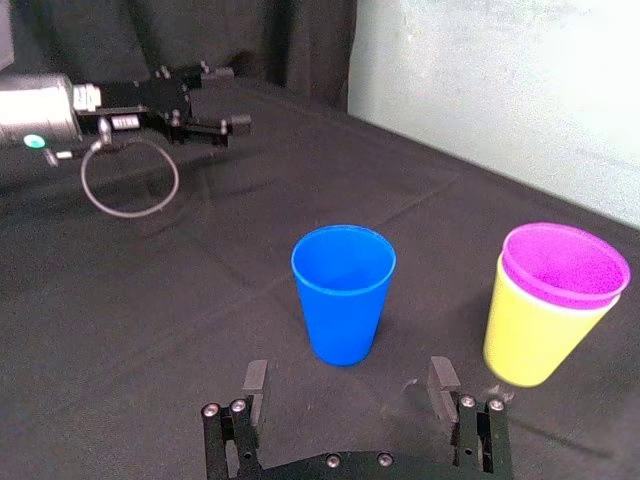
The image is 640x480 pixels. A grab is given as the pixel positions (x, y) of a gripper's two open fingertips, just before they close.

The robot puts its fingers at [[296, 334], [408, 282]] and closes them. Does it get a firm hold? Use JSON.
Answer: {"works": true}

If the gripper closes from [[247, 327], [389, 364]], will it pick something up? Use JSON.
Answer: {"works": false, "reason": "slips"}

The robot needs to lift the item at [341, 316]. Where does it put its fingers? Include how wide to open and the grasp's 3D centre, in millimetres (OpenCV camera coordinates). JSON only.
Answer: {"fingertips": [[278, 289], [407, 293]], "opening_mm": 85, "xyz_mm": [12, 30, 260]}

